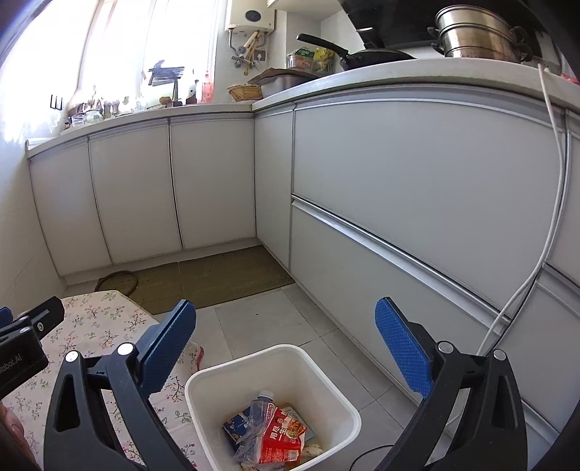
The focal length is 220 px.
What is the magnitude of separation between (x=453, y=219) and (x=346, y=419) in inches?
14.40

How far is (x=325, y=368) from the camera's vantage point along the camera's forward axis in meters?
0.582

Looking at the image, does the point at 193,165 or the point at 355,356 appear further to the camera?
the point at 193,165

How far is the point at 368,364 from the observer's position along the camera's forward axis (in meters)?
0.584

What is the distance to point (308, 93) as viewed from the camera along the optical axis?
524mm

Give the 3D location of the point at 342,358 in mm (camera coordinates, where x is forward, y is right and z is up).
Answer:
(615, 178, -370)

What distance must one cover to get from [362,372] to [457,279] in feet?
1.415

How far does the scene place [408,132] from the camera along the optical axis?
32.6cm

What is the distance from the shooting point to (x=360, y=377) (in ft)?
1.784

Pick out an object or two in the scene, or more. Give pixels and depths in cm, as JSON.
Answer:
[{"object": "tiled floor", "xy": [268, 319], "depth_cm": 77.4}, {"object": "trash", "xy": [279, 431], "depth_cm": 33.7}]

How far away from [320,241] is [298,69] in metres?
1.076

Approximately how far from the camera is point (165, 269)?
101.5cm

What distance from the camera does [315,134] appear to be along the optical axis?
1.880ft

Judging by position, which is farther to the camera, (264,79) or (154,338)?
(264,79)

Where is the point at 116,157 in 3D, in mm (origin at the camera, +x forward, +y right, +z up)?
(713, -726, 355)

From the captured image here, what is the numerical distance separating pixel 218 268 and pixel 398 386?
910 mm

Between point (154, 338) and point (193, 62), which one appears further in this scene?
point (193, 62)

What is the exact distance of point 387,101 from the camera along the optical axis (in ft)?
1.126
